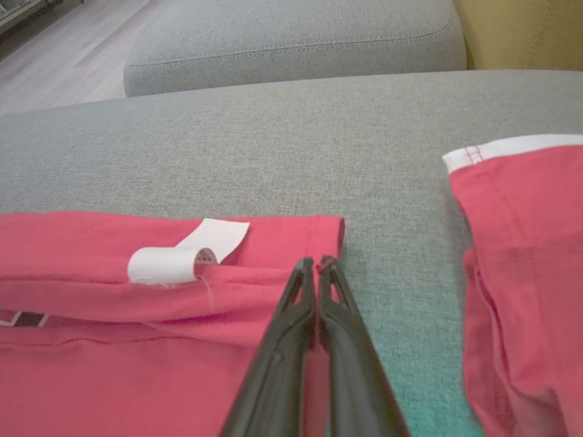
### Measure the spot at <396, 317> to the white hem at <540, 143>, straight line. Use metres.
I get 0.107 metres.

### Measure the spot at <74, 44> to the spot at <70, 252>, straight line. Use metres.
I get 2.207 metres.

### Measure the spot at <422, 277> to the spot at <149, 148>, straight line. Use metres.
I get 0.216 metres.

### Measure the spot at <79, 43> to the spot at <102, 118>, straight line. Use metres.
I get 2.000 metres.

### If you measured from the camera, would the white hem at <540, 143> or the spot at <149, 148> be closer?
The white hem at <540, 143> is nearer.

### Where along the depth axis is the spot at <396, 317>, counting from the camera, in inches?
Around 4.9 inches.

